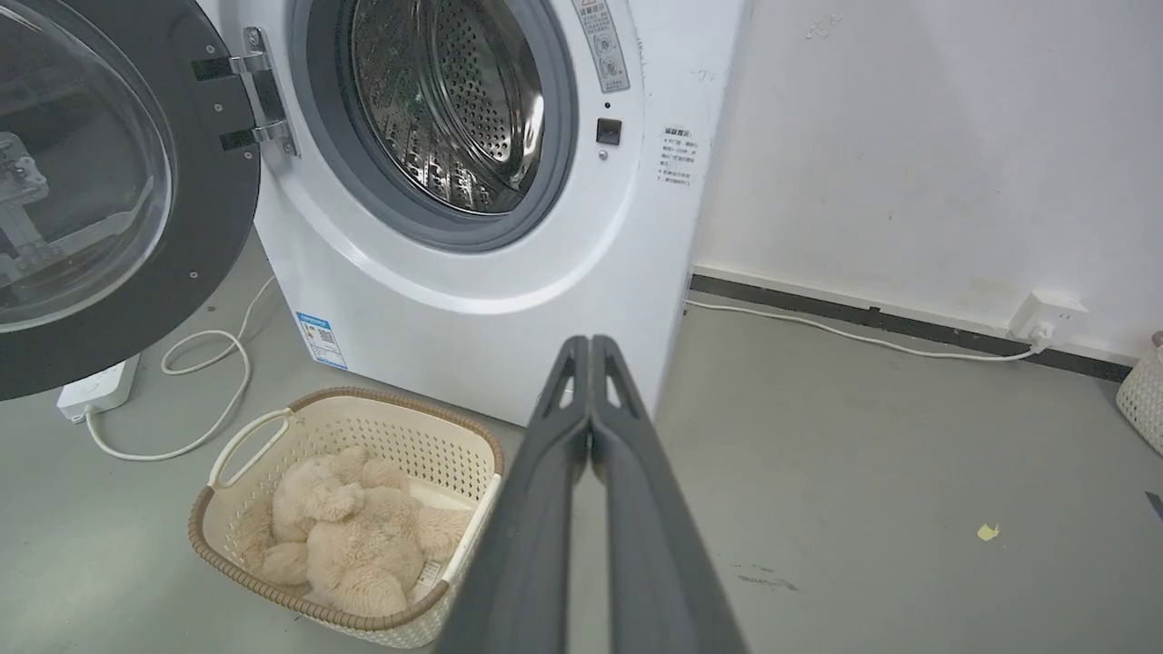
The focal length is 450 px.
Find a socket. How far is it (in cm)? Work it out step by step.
Location: (1051, 310)
Edges: (1022, 304), (1072, 335)
Span in pixels = √((1072 - 1022)² + (335 - 304)²) = 59 px
Real span ≈ 11.2 cm
Depth = focal length · real span / span in pixels = 450 · 11.2 / 59 = 85.4 cm
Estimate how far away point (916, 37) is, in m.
0.680
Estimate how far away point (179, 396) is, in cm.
76.2
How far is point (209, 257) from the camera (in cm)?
51.0
